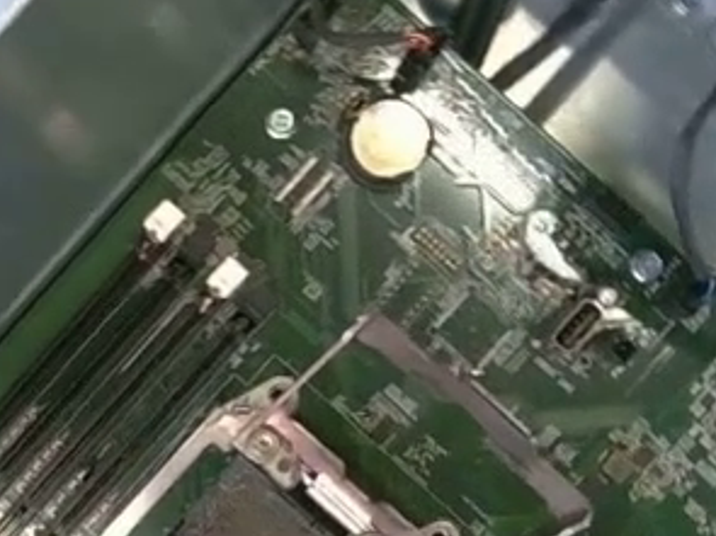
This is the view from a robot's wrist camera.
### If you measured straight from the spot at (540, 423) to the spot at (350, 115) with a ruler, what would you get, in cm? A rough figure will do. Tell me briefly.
Measured in 3D, the distance from the spot at (540, 423) to the spot at (350, 115) is 9 cm.

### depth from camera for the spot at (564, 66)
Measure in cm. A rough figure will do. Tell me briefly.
Seen from the camera, the spot at (564, 66) lies at a depth of 28 cm.

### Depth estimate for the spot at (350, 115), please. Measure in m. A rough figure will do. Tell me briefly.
The spot at (350, 115) appears at a camera distance of 0.25 m.

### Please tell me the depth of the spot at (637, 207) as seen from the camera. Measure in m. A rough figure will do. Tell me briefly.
The depth of the spot at (637, 207) is 0.28 m.

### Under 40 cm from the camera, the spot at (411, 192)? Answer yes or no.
Yes.

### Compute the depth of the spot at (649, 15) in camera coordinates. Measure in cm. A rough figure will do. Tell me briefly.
The z-distance from the camera to the spot at (649, 15) is 29 cm.

